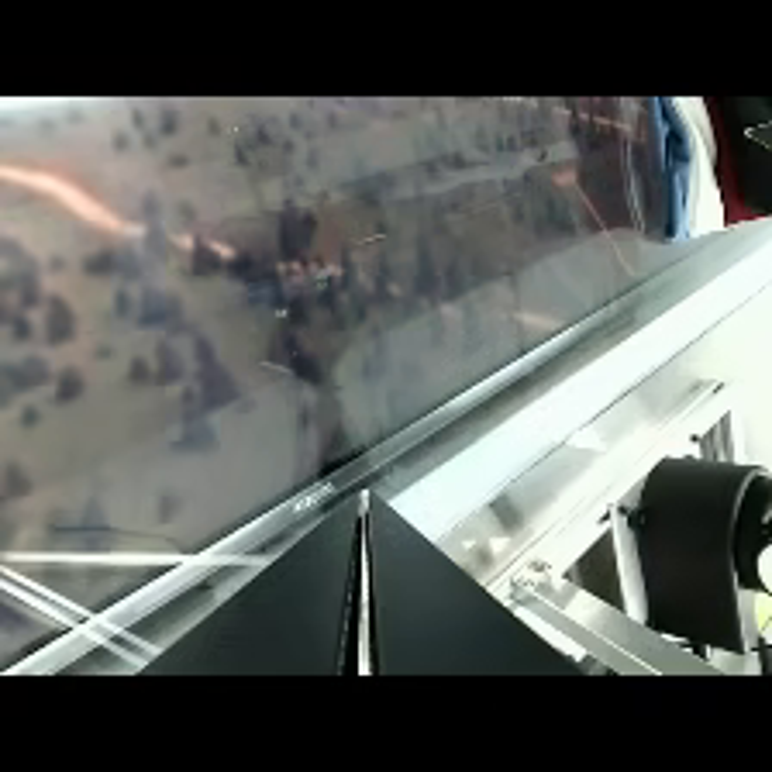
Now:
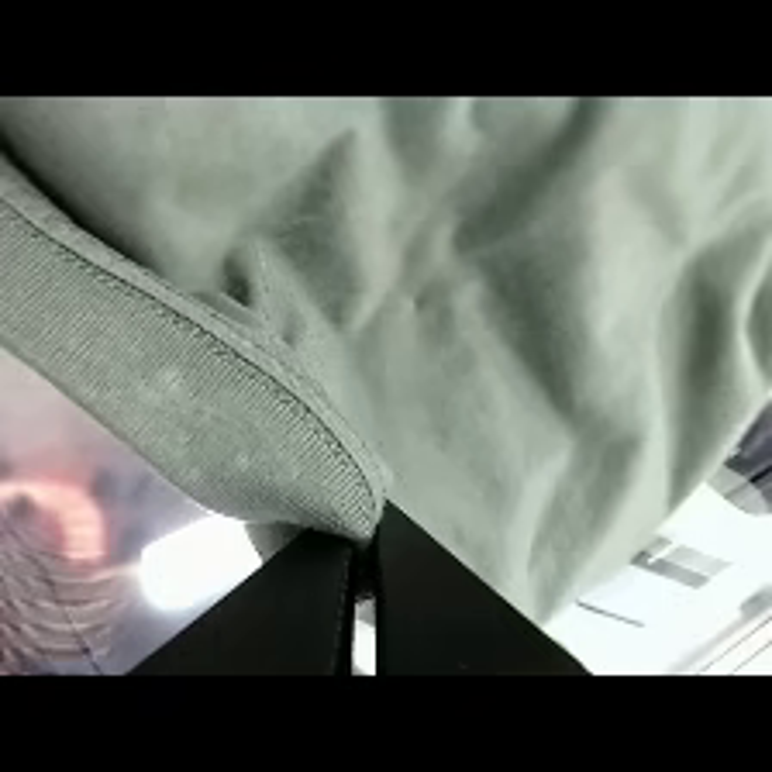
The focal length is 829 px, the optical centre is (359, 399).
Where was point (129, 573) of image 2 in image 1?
out of view
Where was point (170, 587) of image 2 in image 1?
out of view
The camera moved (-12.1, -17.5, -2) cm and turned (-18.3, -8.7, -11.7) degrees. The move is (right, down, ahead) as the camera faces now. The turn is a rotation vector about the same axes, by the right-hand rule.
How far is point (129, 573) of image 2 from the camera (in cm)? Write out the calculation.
In image 1: out of view, so can't triangulate
Depth ≈ 27.1 cm
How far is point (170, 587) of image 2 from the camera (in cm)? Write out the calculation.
In image 1: out of view, so can't triangulate
Depth ≈ 28.2 cm
